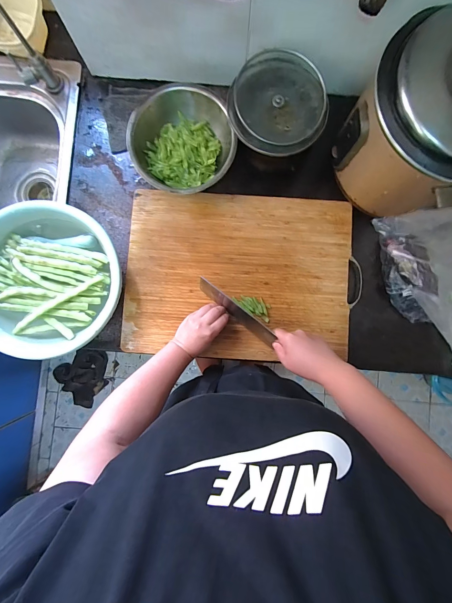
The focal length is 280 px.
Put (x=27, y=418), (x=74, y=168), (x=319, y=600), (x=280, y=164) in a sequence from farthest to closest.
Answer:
(x=27, y=418) → (x=74, y=168) → (x=280, y=164) → (x=319, y=600)

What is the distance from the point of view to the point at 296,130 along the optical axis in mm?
514

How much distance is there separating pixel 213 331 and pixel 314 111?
0.442 m

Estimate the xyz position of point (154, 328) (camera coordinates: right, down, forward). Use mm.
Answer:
(-142, 54, 558)

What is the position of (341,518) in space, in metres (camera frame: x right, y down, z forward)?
(0.081, 0.152, 0.197)

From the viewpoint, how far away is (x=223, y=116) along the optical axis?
1.771ft

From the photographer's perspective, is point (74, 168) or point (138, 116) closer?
point (138, 116)

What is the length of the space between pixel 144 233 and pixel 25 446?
3.737ft

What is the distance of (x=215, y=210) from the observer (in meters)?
0.575

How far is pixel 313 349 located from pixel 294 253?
22.4 centimetres

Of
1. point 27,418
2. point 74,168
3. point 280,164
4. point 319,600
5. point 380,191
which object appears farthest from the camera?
point 27,418

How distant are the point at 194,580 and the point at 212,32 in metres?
0.727

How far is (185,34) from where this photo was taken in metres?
0.506

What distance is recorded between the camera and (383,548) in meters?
0.183

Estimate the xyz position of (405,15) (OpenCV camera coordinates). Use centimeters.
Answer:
(28.3, -45.3, 44.5)

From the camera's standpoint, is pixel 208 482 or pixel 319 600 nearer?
pixel 319 600

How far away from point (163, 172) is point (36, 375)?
1114 mm

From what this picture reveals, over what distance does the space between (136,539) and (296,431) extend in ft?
0.488

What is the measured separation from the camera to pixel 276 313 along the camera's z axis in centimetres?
56.0

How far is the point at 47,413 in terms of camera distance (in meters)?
1.286

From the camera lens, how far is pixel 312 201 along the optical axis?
58.4cm

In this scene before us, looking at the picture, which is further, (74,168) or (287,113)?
(74,168)

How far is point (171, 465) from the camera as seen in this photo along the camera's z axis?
9.24 inches
